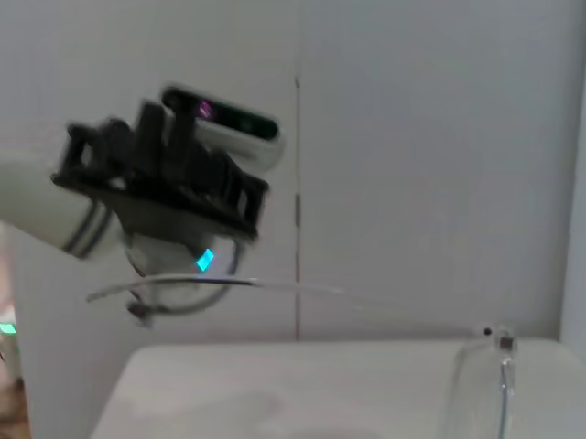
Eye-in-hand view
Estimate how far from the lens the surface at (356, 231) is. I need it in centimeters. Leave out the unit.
80.4
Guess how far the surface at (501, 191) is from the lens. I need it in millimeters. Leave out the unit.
801
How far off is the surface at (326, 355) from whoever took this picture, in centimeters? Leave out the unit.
75.4
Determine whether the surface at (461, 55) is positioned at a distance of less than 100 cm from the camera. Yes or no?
yes
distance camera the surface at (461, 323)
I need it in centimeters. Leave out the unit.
85.0
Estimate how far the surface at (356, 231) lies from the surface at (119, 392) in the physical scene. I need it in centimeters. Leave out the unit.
37.8
